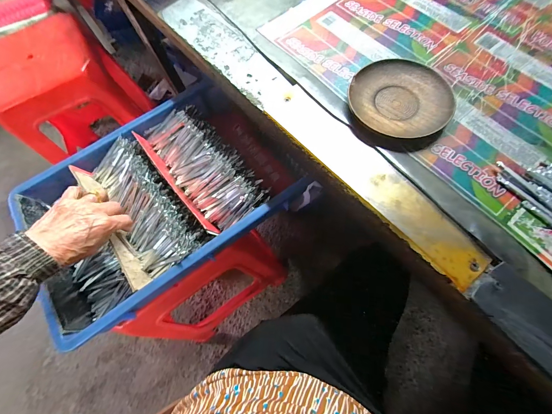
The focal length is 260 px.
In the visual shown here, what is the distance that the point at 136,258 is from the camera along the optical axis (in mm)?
397

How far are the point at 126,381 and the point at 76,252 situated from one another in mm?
740

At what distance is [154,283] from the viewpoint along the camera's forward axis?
35.8 centimetres

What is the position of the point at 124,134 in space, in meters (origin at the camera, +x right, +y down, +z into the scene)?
(-0.266, -0.127, 0.450)

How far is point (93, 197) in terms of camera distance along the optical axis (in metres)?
0.35

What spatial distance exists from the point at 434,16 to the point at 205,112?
1.295 ft

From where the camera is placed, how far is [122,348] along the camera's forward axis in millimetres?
834

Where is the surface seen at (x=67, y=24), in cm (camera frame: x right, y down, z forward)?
(-55.5, -48.6, 68.5)

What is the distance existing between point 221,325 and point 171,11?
2.690 ft

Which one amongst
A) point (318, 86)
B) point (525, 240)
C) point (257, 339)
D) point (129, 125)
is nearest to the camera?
point (525, 240)

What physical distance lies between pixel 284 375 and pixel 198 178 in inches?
12.20

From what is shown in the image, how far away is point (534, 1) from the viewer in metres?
0.35

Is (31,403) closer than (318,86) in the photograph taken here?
No

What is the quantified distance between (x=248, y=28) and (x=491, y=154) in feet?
1.18

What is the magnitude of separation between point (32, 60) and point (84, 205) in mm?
621

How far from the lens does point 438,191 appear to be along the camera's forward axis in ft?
0.88

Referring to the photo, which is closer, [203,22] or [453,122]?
[453,122]

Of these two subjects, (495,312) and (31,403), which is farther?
(31,403)

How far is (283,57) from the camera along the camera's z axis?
35.5cm

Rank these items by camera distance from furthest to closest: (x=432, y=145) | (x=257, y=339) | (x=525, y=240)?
1. (x=257, y=339)
2. (x=432, y=145)
3. (x=525, y=240)

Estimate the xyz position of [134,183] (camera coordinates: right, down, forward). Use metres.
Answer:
(-0.220, -0.036, 0.400)

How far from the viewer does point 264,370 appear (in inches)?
13.55

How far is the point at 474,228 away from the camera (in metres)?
0.25
